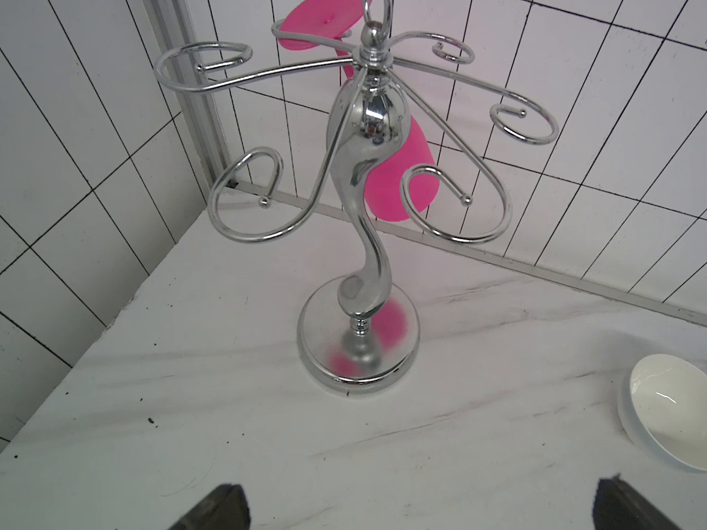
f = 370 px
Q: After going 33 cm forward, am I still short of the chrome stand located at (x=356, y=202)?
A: No.
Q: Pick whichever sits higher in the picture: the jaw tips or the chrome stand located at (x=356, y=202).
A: In the picture, the chrome stand located at (x=356, y=202) appears higher than the jaw tips.
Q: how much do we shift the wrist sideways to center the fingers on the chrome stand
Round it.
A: I'd say 4 cm left.
